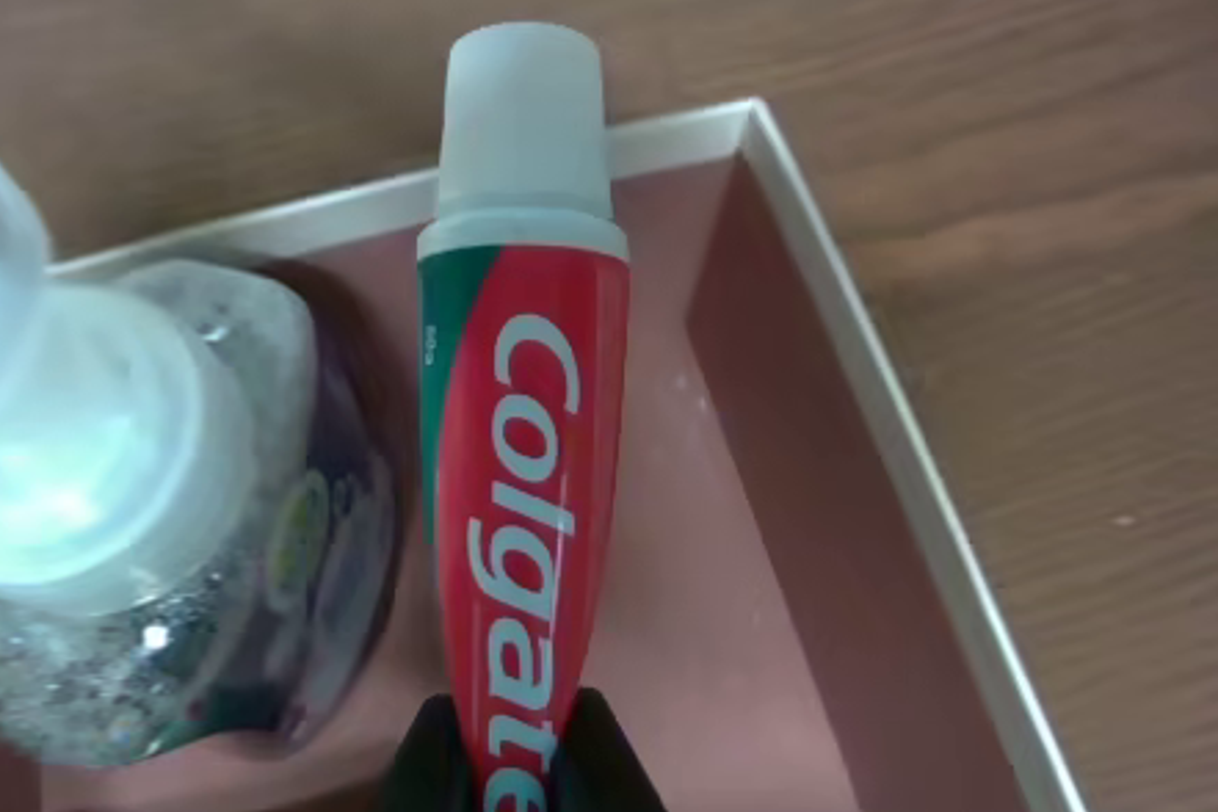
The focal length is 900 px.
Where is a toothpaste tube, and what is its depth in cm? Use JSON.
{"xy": [523, 269], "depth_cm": 8.0}
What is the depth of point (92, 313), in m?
0.107
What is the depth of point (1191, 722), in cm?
20.7
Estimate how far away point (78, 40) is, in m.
0.294
